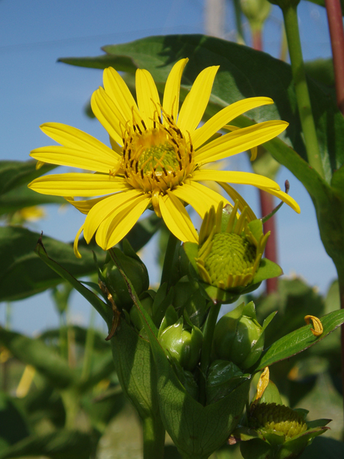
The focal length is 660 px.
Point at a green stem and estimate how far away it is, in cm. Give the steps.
Position in the image: (302, 88)
Edge pixels: (287, 2), (320, 176)
Span in the image = sqrt((320 - 287)**2 + (176 - 2)**2) = 177 px
Actual span ~ 5.4 cm
Depth = focal length * actual span / span in the image = 660 * 5.4 / 177 = 20.1 cm
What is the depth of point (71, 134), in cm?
19.0
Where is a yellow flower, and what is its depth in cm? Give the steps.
Position in the image: (151, 155)
Edge pixels: (29, 186), (287, 123)
Span in the image = sqrt((287 - 29)**2 + (186 - 123)**2) = 266 px
Actual span ~ 7.5 cm
Depth = focal length * actual span / span in the image = 660 * 7.5 / 266 = 18.6 cm
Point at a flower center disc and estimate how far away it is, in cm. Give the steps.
Position in the image: (156, 156)
Edge pixels: (127, 126), (182, 181)
Span in the image = sqrt((182 - 127)**2 + (181 - 126)**2) = 78 px
Actual span ~ 2.2 cm
Depth = focal length * actual span / span in the image = 660 * 2.2 / 78 = 18.6 cm
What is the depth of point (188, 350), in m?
0.168
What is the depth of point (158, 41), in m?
0.227
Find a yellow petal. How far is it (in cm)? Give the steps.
Position in the image: (78, 184)
Edge pixels: (28, 185), (127, 184)
Span in the image = sqrt((127 - 28)**2 + (185 - 184)**2) = 99 px
Actual span ~ 2.7 cm
Depth = focal length * actual span / span in the image = 660 * 2.7 / 99 = 18.0 cm
